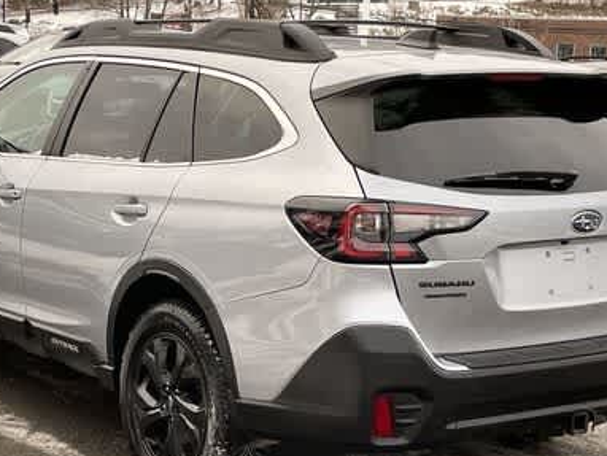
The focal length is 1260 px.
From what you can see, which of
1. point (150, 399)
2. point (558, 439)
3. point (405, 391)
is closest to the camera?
point (405, 391)

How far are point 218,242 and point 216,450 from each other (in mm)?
716

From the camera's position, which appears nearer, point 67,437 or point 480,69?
point 480,69

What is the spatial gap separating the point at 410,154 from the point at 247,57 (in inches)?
34.4

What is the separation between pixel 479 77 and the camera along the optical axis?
4.26 meters

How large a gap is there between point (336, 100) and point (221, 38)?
0.80 meters

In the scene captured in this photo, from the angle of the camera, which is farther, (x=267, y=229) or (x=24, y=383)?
(x=24, y=383)

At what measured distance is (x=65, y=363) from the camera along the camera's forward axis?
17.1 feet

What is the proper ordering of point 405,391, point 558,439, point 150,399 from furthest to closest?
1. point 558,439
2. point 150,399
3. point 405,391

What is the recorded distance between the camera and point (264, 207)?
4113 mm

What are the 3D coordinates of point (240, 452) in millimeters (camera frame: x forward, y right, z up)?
(4318, -216, -770)

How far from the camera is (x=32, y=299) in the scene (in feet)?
17.3

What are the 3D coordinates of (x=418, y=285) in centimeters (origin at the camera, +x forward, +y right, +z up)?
(384, 35, -17)

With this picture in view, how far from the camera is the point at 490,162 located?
4077 mm

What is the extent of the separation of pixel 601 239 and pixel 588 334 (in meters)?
0.32

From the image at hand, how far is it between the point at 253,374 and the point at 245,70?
3.70 feet

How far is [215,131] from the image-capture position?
4.56m

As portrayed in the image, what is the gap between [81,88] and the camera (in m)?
5.30

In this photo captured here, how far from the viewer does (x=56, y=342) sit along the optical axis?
5.16 metres

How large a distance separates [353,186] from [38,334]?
76.9 inches

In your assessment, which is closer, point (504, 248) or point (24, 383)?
point (504, 248)

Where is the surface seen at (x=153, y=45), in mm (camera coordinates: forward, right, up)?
(5065, -599, 728)

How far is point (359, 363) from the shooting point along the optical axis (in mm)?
3811
